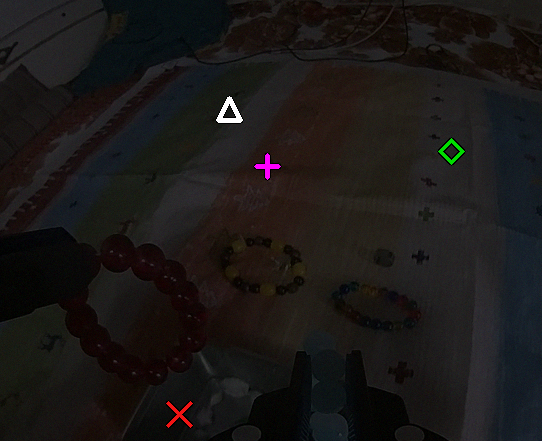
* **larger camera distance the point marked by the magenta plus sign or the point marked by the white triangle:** The point marked by the white triangle
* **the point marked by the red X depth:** 231 mm
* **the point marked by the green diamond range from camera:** 433 mm
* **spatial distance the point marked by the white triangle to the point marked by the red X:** 472 mm
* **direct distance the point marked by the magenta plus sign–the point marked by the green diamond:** 235 mm
